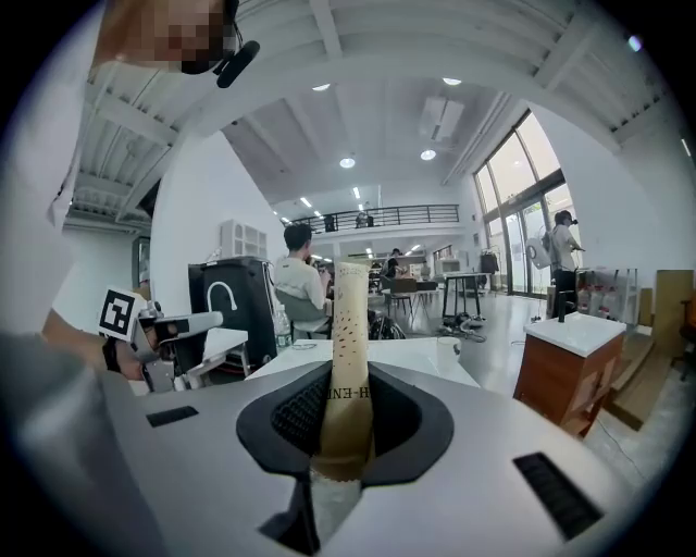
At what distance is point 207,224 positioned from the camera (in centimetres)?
202.0

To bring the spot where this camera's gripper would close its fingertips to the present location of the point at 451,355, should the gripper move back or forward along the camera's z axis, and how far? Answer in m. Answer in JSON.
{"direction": "forward", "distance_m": 0.325}

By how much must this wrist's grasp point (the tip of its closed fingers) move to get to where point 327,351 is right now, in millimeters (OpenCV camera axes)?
(-82, 266, 584)

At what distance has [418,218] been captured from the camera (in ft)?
20.245

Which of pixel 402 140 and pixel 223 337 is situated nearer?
pixel 223 337

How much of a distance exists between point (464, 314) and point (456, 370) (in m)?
2.064

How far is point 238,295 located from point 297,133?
6.113 meters

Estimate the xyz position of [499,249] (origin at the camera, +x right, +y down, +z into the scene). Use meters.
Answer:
(4.791, -0.966, 4.044)

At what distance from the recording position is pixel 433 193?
234.25 inches

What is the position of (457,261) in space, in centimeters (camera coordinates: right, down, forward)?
(179.1, -30.5, 239.1)

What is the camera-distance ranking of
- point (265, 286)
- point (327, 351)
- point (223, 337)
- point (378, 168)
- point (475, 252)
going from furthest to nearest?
1. point (378, 168)
2. point (475, 252)
3. point (265, 286)
4. point (223, 337)
5. point (327, 351)

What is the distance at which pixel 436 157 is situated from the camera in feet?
16.262

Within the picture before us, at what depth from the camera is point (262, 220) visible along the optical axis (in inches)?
133.36

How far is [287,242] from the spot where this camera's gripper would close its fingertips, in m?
1.224

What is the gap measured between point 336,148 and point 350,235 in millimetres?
3468

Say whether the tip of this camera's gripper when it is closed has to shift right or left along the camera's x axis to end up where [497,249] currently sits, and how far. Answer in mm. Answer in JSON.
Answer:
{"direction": "right", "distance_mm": 4799}

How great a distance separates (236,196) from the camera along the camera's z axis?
260.6 cm

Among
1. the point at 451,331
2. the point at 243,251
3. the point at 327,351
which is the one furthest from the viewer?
the point at 243,251

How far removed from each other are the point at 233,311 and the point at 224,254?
5.575 ft

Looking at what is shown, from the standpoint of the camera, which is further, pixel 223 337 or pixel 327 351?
pixel 223 337

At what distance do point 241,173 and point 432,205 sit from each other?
656.2cm

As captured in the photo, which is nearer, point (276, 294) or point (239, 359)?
point (239, 359)

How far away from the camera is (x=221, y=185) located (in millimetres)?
2214

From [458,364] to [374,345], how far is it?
371mm

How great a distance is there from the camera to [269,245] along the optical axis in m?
3.574

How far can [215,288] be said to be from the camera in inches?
48.80

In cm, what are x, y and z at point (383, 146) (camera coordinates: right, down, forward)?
(129.8, -492.2, 497.4)
